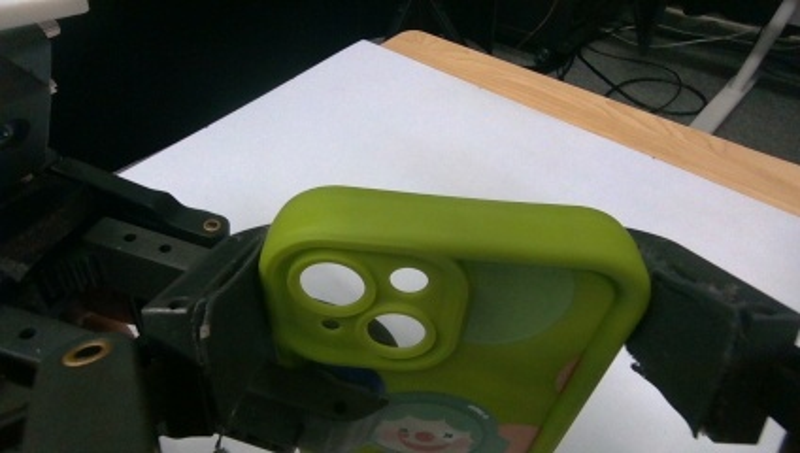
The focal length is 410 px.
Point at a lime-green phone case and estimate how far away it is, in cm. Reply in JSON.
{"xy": [474, 297], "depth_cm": 8.2}
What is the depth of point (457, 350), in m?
0.09
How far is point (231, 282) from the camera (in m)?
0.07
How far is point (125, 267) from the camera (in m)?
0.11
